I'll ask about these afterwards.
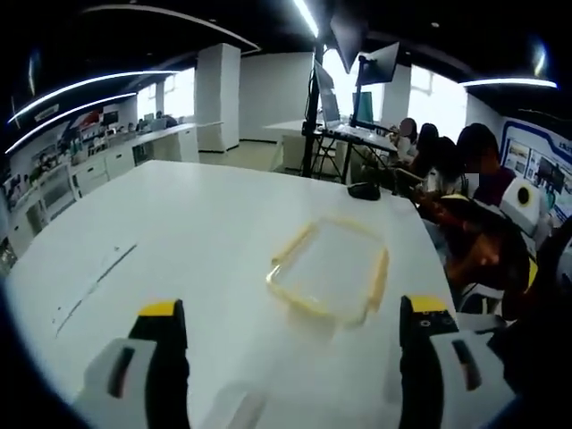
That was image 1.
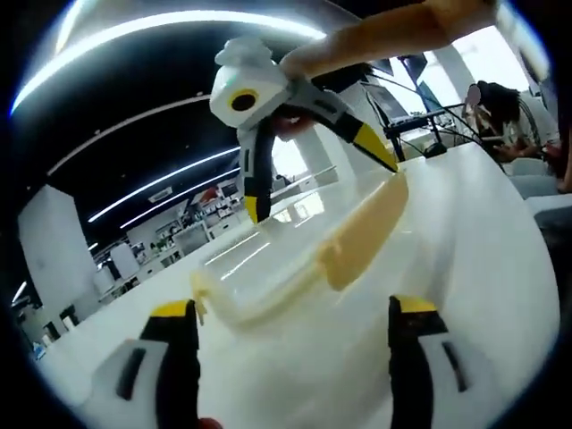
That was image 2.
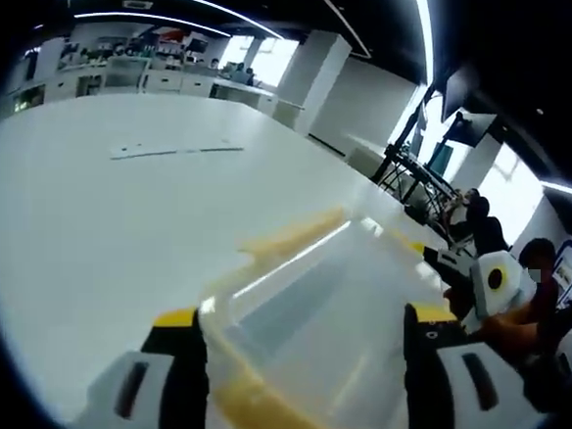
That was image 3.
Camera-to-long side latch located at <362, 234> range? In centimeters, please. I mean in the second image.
approx. 8.9cm
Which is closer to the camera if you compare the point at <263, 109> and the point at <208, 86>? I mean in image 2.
the point at <263, 109>
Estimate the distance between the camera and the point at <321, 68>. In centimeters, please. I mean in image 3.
approx. 337.5cm
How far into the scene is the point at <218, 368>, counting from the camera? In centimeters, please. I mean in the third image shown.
approx. 11.1cm
